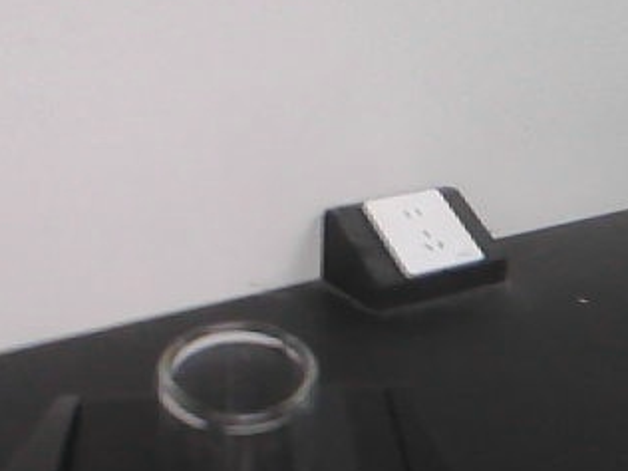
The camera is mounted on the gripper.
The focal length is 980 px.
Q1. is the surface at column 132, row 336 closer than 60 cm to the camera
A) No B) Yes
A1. A

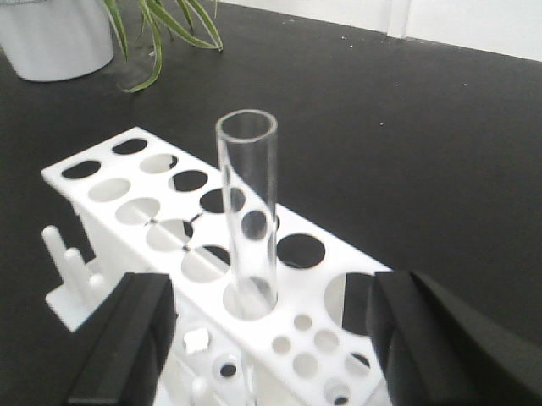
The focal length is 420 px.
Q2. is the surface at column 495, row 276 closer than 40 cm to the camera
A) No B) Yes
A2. B

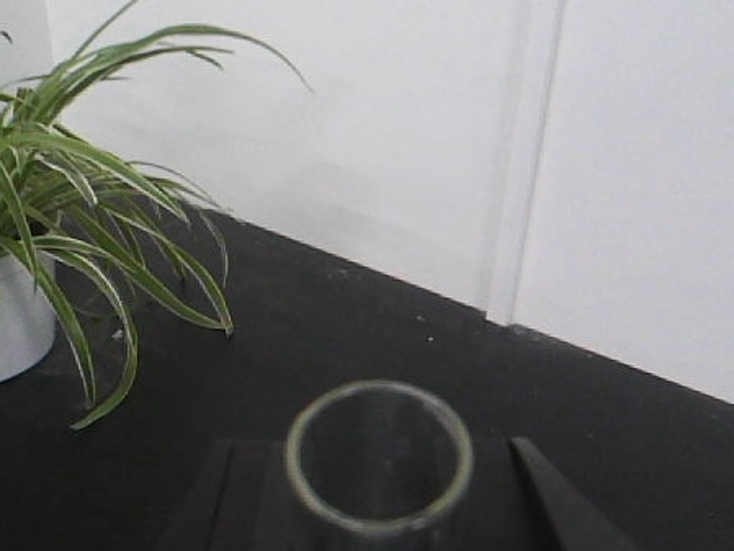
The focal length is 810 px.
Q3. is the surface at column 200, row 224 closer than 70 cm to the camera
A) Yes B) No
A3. B

